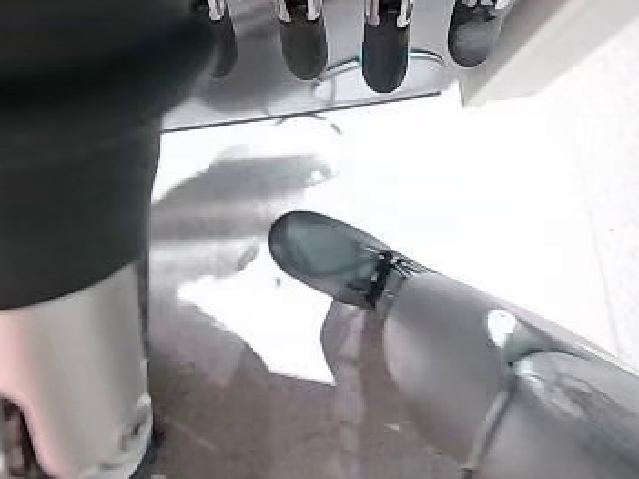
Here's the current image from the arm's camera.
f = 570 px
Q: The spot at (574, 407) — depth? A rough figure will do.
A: Approx. 0.19 m.
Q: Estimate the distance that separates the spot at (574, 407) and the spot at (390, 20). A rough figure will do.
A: Approx. 0.14 m.
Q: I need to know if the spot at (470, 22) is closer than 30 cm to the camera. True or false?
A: True.
